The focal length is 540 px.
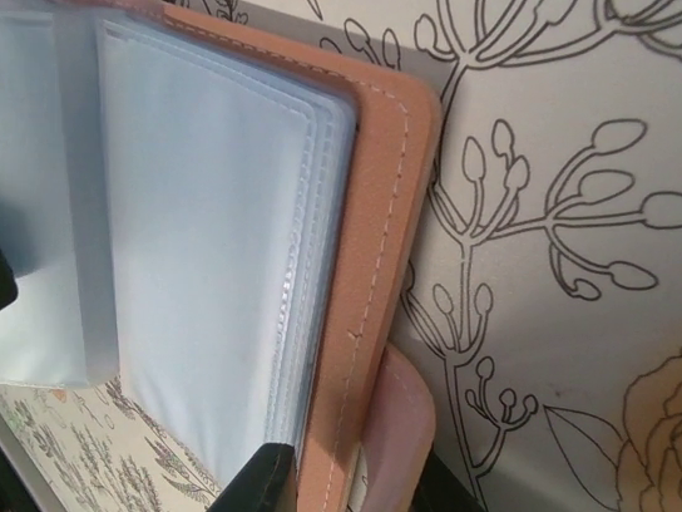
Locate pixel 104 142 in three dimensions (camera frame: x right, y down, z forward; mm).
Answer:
(-51, -25, 118)

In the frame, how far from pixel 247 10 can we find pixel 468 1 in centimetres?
4.1

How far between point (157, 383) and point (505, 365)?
95 mm

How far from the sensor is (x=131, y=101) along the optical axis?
0.349 ft

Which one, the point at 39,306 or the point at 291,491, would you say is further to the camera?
the point at 39,306

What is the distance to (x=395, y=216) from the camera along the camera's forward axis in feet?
0.254

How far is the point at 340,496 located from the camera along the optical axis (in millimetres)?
105

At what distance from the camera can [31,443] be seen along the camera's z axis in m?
0.314

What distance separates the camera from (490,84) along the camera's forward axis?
6.6 cm

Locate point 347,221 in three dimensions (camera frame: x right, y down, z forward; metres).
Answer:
(0.001, -0.005, 0.083)

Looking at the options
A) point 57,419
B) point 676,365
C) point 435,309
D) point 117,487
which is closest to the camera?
point 676,365

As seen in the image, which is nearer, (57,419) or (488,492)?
(488,492)

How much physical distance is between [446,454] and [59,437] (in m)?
0.242

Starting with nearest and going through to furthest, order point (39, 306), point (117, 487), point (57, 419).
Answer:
point (39, 306)
point (117, 487)
point (57, 419)

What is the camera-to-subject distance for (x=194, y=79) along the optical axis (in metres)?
0.093

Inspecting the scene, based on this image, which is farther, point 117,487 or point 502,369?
point 117,487

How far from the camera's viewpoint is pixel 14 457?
0.350 metres

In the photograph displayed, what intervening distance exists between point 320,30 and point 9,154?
0.244 ft

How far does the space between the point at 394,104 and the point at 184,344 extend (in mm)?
76

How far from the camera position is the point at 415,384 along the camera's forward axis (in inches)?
3.36

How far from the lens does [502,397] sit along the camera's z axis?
77 mm

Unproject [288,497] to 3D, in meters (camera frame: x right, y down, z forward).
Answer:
(-0.008, 0.039, 0.084)

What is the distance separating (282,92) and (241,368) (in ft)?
0.182
